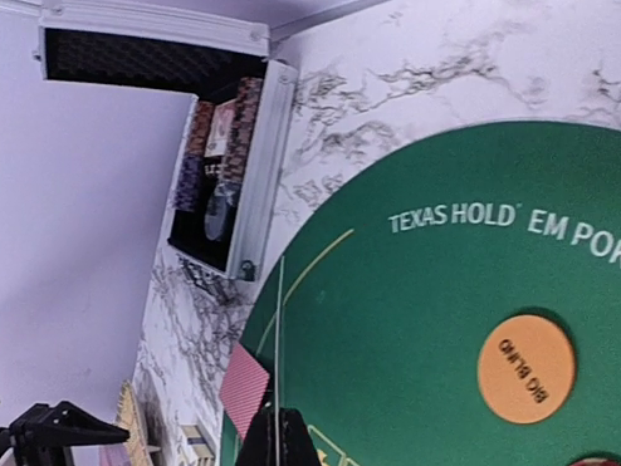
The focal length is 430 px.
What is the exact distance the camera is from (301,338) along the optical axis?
0.323 metres

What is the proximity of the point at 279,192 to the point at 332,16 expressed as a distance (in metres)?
0.174

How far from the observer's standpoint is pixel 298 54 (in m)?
0.405

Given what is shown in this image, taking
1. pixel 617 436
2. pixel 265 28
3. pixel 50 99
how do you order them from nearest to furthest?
1. pixel 617 436
2. pixel 265 28
3. pixel 50 99

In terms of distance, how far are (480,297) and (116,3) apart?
339 mm

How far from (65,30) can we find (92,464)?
0.851 metres

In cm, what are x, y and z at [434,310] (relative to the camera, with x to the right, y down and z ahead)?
(6.7, 4.2, 22.6)

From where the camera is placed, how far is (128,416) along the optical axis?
61.9cm

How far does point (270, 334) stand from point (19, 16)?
0.638 metres

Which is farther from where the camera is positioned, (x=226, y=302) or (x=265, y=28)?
(x=226, y=302)

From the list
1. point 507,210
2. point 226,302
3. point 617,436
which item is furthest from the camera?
point 226,302

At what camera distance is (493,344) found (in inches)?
7.41

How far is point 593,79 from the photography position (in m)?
0.165

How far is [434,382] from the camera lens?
216 millimetres

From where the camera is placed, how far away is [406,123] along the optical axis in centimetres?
26.8

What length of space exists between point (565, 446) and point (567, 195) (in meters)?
0.109

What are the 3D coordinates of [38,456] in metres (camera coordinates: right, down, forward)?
(-0.222, 0.193, 0.280)

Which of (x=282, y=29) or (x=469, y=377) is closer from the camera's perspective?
(x=469, y=377)

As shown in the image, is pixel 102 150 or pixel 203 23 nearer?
pixel 203 23

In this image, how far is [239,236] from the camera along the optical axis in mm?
378

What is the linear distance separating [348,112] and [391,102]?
0.047m

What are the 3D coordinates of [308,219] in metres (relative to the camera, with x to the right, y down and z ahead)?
(-0.002, -0.011, 0.341)

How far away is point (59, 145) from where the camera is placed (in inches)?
24.36
